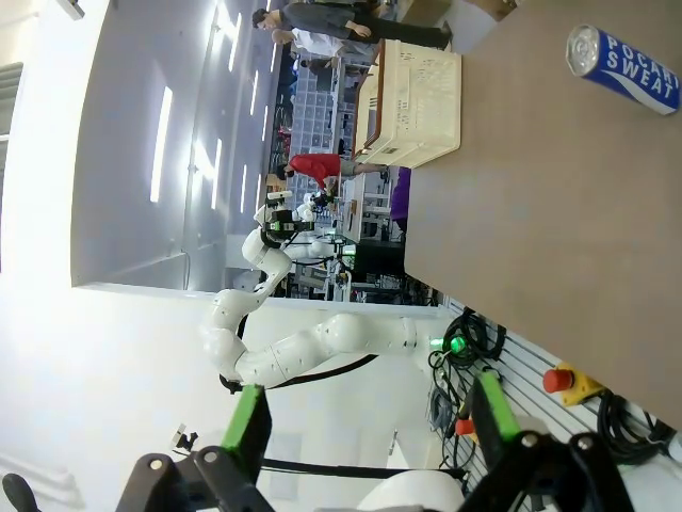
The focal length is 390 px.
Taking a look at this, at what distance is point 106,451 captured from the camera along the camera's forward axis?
1.96 m

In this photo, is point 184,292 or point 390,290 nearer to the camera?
point 184,292

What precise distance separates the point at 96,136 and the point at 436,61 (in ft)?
7.48

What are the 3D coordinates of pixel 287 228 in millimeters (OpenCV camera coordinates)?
(-165, -105, 1157)

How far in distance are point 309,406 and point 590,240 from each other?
74.96 inches

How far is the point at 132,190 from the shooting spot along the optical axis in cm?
269.6

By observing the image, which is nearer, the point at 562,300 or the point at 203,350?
the point at 562,300

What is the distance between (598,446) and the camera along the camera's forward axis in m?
0.09

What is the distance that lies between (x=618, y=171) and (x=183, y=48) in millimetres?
3956

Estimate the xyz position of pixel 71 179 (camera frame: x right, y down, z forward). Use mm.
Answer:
(-1583, -492, 1834)

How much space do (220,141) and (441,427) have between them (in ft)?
14.98

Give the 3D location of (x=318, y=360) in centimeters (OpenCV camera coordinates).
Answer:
(-6.5, 26.3, 103.1)

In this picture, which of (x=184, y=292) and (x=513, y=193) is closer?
(x=513, y=193)

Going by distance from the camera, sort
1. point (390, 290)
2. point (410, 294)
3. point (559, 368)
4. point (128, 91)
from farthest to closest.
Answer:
point (390, 290), point (410, 294), point (128, 91), point (559, 368)

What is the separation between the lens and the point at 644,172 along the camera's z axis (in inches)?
12.91

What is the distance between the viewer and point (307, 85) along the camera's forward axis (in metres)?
6.67

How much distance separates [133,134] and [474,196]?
2.77 m

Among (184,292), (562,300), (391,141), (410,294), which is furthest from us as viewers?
(410,294)

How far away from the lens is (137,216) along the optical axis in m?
2.81

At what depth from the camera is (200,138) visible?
4026 millimetres

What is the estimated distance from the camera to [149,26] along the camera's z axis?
2464 millimetres

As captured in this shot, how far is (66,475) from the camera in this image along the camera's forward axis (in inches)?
77.12

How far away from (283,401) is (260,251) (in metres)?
1.15
